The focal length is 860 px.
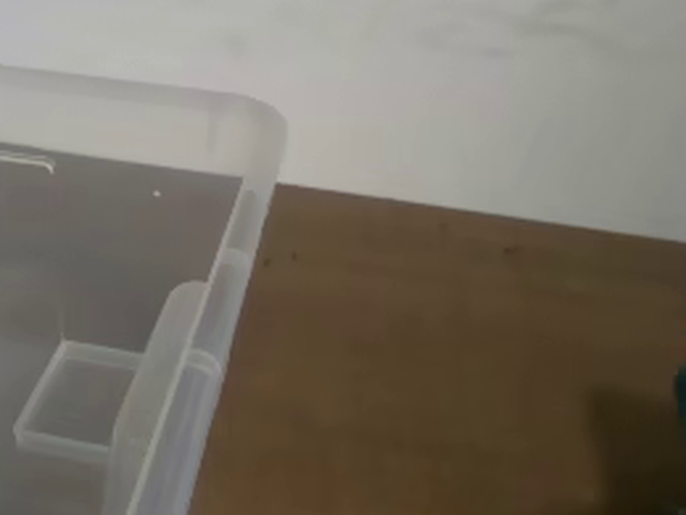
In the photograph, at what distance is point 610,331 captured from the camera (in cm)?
52.3

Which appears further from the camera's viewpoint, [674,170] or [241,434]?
[674,170]

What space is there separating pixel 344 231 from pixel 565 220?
167 millimetres

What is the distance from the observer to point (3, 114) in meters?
0.366

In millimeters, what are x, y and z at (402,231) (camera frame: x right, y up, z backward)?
(36, 18, -593)

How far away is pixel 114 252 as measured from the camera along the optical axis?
39.4 cm

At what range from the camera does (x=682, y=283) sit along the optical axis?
59.1 cm

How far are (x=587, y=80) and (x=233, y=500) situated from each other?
1.268ft

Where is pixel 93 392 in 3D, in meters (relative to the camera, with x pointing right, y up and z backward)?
(-0.115, -0.062, -0.381)

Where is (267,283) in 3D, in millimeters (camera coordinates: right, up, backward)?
(-45, -15, -502)

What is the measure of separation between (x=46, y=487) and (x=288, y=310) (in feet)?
0.621

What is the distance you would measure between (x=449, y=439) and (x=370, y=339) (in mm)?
81

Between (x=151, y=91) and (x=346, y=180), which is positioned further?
(x=346, y=180)

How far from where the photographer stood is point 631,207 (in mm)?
640

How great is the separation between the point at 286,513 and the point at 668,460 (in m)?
0.186

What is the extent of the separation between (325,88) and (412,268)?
5.70 inches

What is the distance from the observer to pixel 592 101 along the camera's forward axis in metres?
0.606

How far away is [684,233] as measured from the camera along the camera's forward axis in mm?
647

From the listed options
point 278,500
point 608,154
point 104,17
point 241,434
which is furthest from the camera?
point 608,154

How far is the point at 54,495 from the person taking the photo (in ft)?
1.058

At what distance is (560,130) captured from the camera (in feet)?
2.019

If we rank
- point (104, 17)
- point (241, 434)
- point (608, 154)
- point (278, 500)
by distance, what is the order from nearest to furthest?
point (278, 500) → point (241, 434) → point (104, 17) → point (608, 154)

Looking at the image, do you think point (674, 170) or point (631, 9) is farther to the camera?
point (674, 170)
